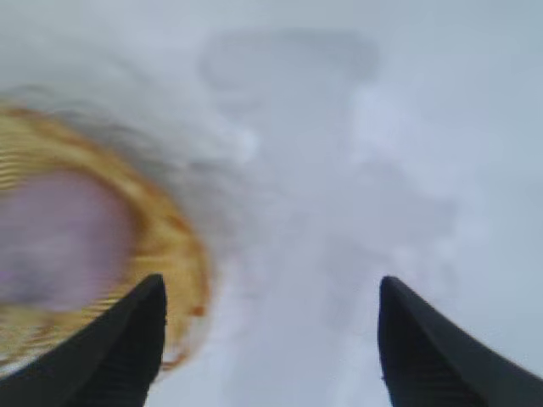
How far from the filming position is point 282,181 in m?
0.242

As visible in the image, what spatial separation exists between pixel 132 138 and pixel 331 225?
4.62 inches

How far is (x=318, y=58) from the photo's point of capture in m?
0.240

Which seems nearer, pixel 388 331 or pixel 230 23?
pixel 388 331

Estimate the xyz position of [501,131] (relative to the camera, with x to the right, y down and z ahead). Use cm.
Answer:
(12.6, -3.5, 24.4)

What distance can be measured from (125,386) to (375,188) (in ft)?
0.603

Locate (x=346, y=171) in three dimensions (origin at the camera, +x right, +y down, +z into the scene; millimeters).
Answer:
(41, -13, 245)

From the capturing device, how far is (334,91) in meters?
0.243

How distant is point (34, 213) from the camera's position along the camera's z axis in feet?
0.700

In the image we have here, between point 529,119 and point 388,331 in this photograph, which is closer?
point 388,331

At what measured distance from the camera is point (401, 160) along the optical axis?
0.248 metres

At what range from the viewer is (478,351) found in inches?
3.30

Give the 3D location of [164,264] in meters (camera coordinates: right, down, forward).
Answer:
(-0.056, 0.036, 0.221)

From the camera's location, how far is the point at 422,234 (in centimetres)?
24.9

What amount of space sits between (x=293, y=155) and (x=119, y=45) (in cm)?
10.9

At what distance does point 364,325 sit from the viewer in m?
0.249

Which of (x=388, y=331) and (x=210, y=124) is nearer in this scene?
(x=388, y=331)

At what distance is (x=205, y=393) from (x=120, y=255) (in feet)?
0.336

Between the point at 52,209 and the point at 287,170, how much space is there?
12.1 cm

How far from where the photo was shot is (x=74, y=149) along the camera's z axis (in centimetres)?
21.4
